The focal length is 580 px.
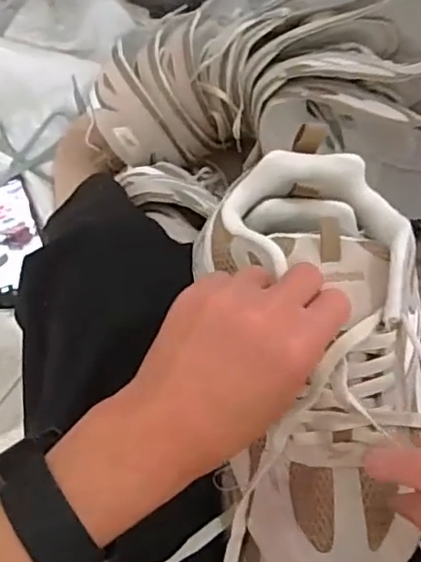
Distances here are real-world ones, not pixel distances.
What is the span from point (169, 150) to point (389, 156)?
259 millimetres

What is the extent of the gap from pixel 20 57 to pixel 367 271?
636mm

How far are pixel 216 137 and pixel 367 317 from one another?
17.36 inches

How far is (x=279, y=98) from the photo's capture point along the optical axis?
0.577 metres

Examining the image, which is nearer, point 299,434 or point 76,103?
point 299,434

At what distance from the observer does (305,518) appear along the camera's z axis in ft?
1.055

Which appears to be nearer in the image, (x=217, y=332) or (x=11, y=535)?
(x=11, y=535)

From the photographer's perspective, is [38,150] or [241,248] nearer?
[241,248]

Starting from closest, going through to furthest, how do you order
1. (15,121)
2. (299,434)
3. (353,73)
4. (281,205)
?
(299,434) < (281,205) < (353,73) < (15,121)

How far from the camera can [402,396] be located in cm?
33.0

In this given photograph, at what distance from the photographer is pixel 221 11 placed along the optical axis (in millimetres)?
793

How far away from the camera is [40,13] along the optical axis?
0.807m

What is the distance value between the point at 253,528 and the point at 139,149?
466mm

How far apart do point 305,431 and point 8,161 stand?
593 mm

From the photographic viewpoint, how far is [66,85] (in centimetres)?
79.0

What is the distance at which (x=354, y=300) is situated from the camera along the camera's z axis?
330 mm

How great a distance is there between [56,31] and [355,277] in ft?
2.138

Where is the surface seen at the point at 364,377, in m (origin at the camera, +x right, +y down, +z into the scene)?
(0.084, 0.053, 0.325)

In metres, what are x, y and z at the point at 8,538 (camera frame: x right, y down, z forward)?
(-0.076, 0.096, 0.214)

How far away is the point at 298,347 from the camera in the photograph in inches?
9.96

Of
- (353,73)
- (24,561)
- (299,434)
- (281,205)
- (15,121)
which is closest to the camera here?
(24,561)

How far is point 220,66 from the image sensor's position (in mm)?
661

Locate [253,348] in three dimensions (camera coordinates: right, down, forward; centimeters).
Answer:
(1.8, 2.9, 25.1)
